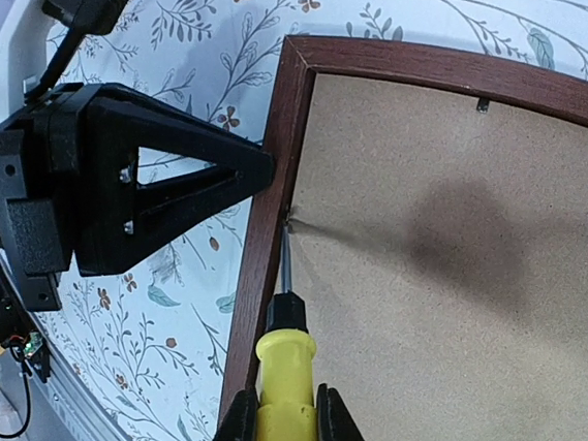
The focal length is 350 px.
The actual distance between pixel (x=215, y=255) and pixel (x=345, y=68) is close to 0.120 m.
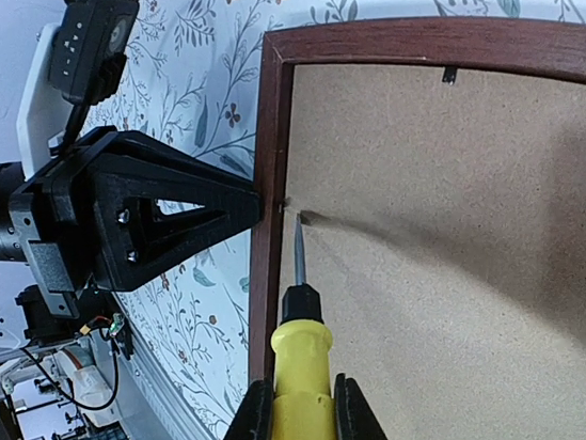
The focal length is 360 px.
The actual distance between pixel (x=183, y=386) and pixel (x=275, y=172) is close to 0.287 m.
